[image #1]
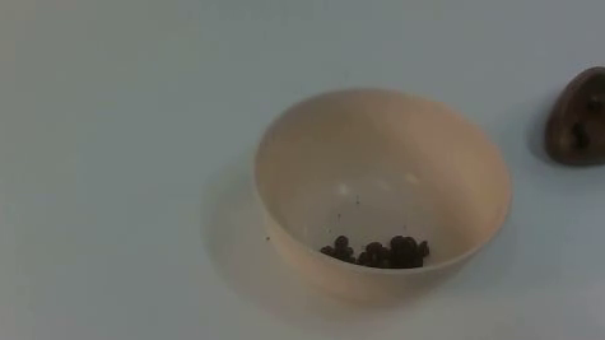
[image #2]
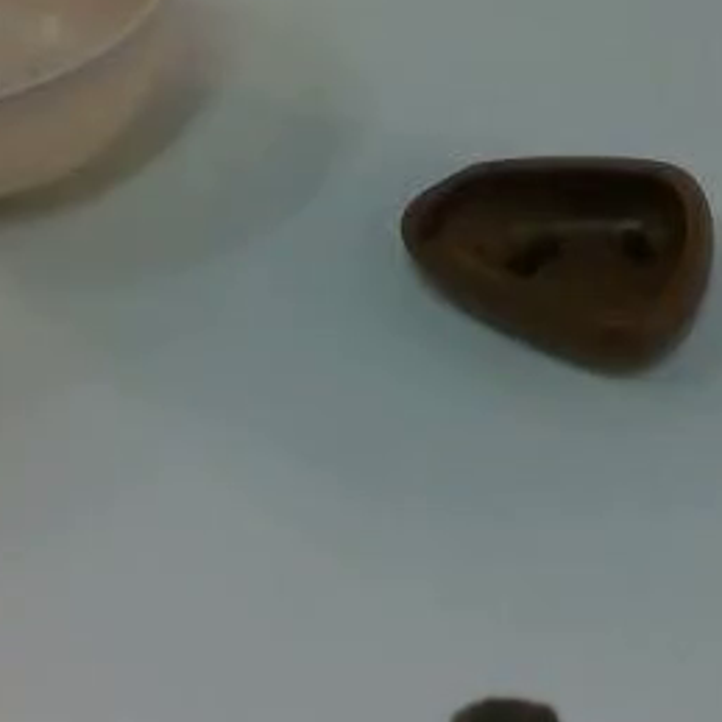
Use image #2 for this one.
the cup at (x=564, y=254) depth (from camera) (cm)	53.4
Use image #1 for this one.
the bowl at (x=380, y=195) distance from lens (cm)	51.7
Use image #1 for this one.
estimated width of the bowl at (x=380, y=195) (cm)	14.2
